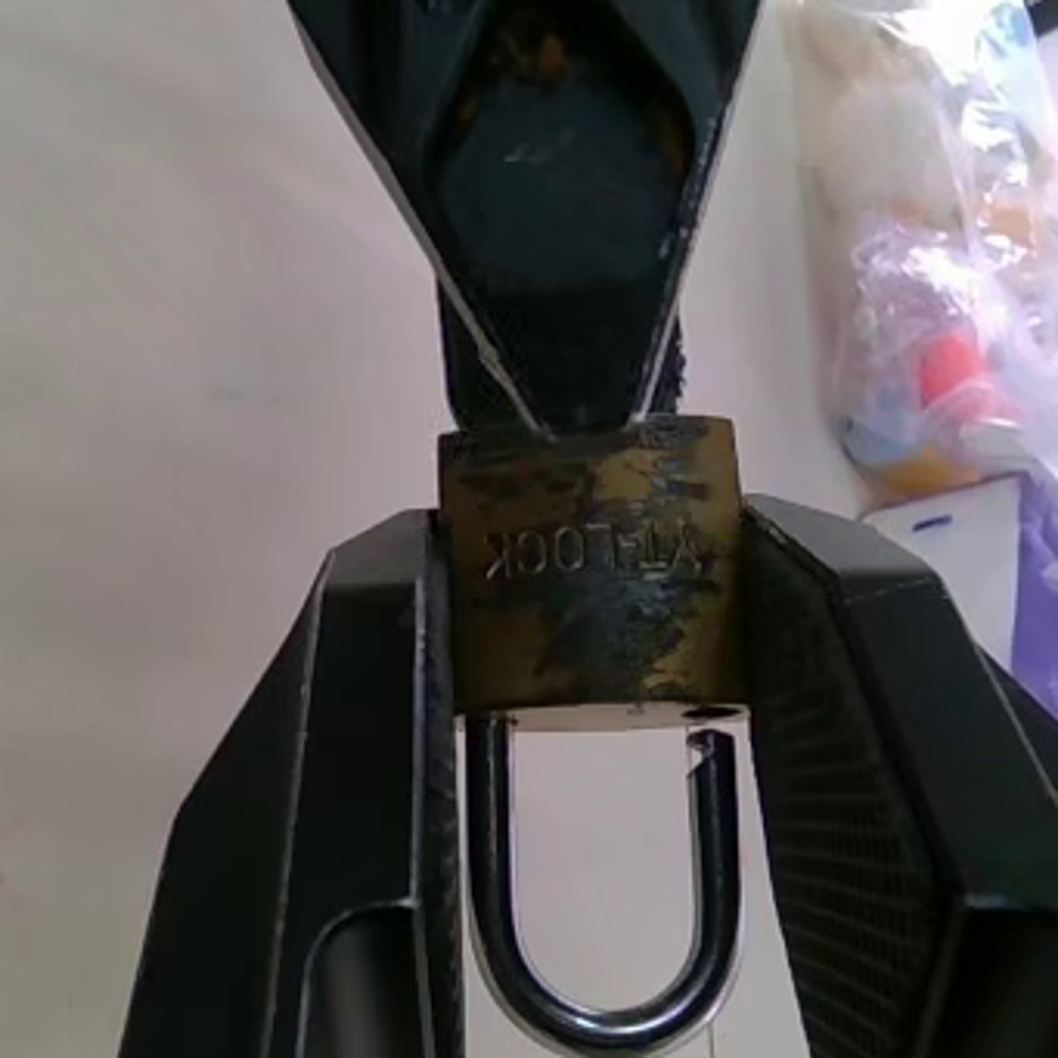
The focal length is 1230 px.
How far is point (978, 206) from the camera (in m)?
0.45
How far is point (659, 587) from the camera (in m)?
0.09
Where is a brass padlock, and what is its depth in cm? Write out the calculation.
Position in the image: (597, 615)
Endpoints: (454, 581), (739, 567)
Span in pixels = √((739 − 454)² + (581 − 567)²) = 285 px
Physical span ≈ 2.1 cm
Depth = focal length × physical span / span in pixels = 1230 × 2.1 / 285 = 9.1 cm
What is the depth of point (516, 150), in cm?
8.7
